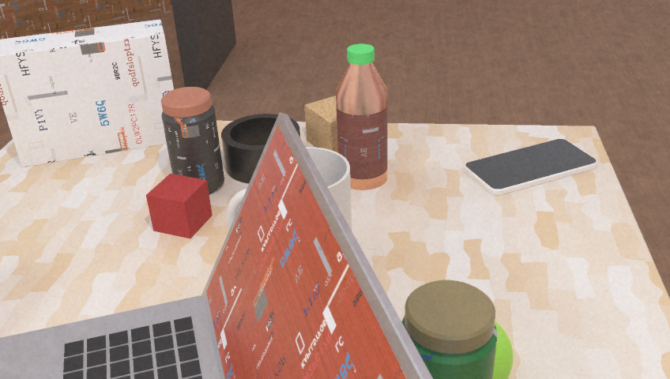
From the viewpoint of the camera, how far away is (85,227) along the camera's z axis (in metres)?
0.806

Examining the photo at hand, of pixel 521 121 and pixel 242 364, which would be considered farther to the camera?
pixel 521 121

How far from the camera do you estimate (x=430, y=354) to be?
17.45 inches

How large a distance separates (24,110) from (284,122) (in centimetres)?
46.2

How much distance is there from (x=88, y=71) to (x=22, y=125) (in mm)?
111

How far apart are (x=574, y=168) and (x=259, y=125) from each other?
1.297ft

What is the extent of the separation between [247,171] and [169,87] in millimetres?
171

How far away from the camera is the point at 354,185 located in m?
0.849

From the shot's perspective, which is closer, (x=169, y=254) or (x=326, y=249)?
(x=326, y=249)

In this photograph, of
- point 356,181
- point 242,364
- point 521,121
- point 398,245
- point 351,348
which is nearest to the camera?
point 351,348

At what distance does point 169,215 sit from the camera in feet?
2.531

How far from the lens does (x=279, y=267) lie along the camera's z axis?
0.529 m

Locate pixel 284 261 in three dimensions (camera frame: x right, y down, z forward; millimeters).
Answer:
(-37, 53, 523)

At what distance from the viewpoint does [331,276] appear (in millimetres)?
452

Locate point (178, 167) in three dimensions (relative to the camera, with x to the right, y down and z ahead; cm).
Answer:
(-18.2, -2.5, 82.9)

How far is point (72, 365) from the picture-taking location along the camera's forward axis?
1.984 ft

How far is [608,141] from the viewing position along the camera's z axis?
249.4 cm

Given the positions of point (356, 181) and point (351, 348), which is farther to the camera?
point (356, 181)

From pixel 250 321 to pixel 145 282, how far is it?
0.669ft

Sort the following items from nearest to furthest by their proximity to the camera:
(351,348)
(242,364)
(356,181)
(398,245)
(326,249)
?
(351,348) < (326,249) < (242,364) < (398,245) < (356,181)

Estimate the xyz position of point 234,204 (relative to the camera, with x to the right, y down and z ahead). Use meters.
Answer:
(-0.097, 0.014, 0.686)

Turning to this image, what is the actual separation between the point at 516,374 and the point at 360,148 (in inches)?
12.86

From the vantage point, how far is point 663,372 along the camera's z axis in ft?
1.934
